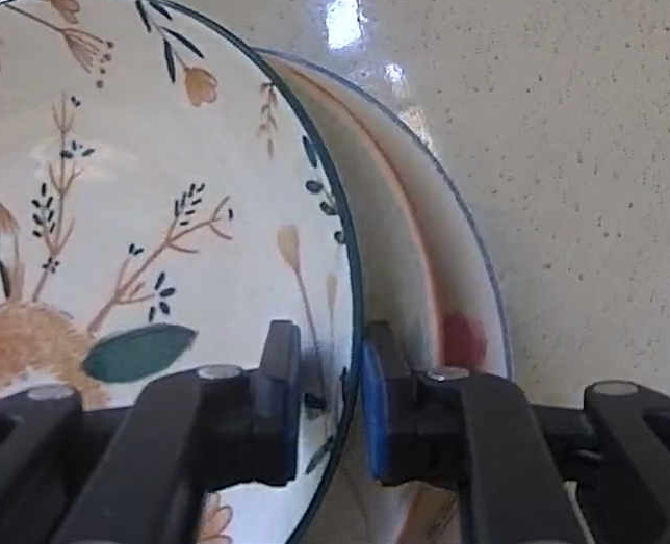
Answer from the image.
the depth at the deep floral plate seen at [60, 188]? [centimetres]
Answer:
19.8 centimetres
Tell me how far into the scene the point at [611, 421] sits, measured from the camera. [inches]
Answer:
3.3 inches
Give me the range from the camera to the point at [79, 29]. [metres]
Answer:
0.184 metres
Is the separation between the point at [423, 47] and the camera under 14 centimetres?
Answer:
nope
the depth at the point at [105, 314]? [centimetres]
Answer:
18.8 centimetres
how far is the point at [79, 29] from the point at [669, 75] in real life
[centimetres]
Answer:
16.7 centimetres
